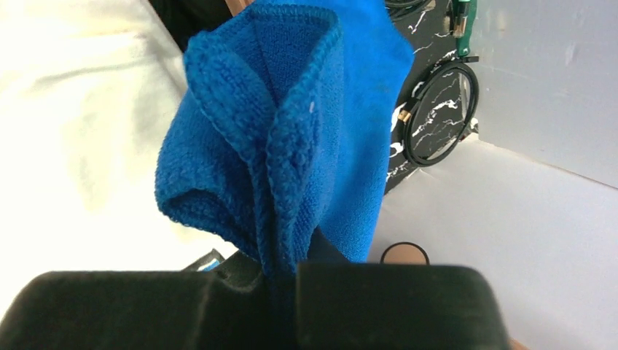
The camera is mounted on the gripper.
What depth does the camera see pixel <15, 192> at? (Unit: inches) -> about 5.7 inches
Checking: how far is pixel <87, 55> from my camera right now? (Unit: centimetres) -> about 13.2 centimetres
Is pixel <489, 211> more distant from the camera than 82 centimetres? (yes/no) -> no
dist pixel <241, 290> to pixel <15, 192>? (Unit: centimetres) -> about 16.2 centimetres
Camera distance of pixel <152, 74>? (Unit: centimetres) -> about 14.7 centimetres
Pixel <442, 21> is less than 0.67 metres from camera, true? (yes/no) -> yes
